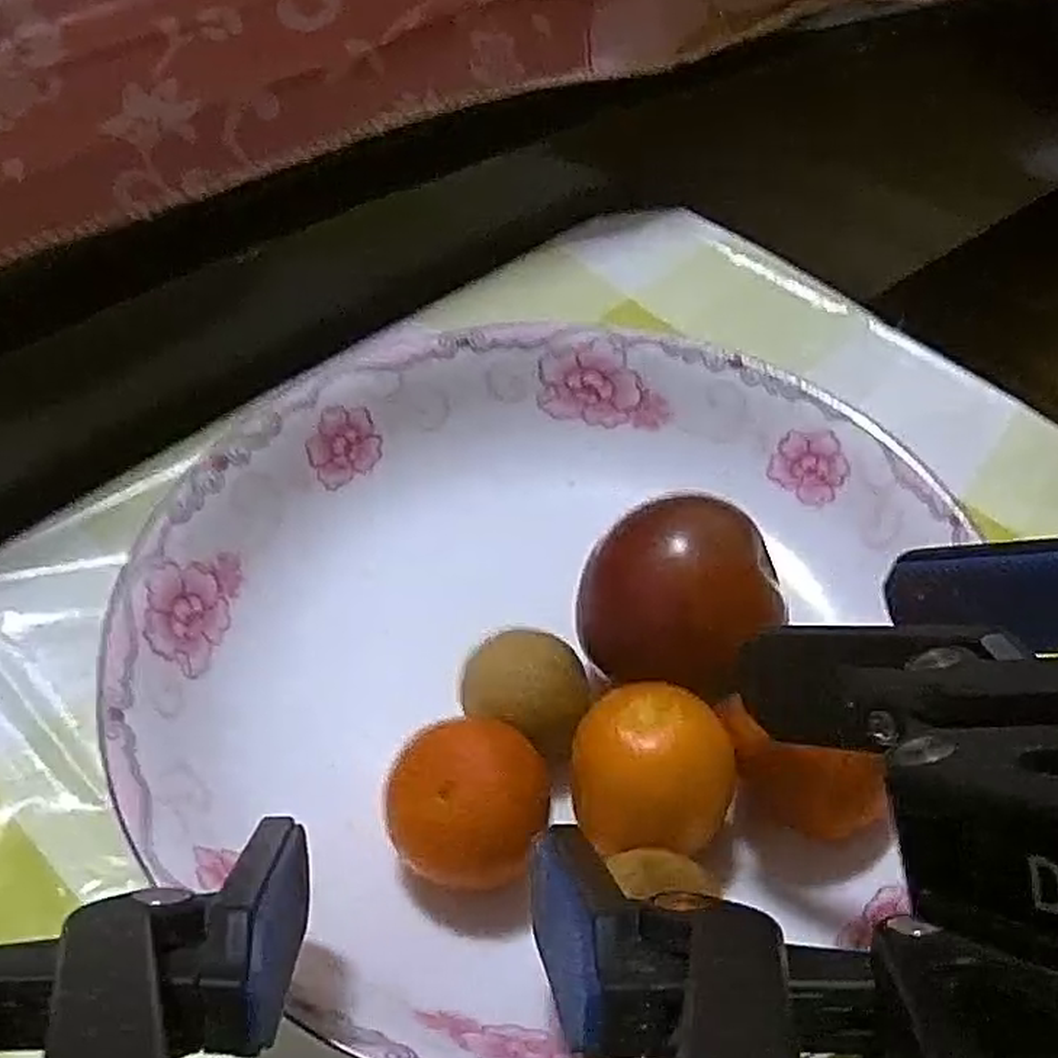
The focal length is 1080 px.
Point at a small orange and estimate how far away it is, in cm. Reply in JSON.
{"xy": [463, 800], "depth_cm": 18.5}
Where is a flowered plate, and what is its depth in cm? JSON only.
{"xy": [263, 517], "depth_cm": 24.1}
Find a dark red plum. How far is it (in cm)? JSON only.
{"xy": [679, 591], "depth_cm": 19.8}
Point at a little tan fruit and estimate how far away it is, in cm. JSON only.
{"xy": [523, 682], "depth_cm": 20.3}
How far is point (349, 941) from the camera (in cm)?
18.6
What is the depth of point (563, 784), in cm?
20.7
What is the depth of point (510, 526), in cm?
25.4
